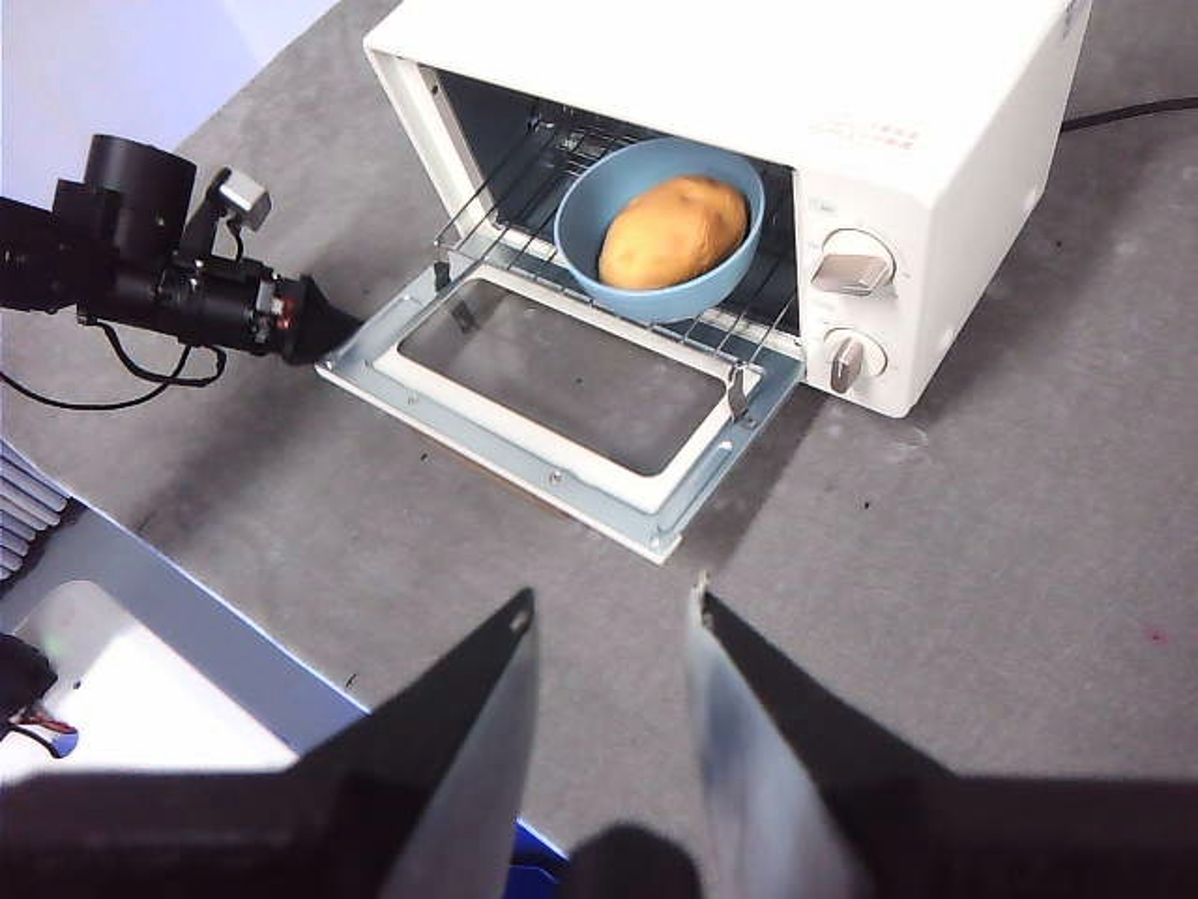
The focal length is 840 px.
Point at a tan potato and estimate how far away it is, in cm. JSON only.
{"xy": [672, 229], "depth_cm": 46.3}
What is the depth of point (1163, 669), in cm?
42.8
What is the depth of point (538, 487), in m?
0.500
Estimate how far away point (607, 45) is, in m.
0.455
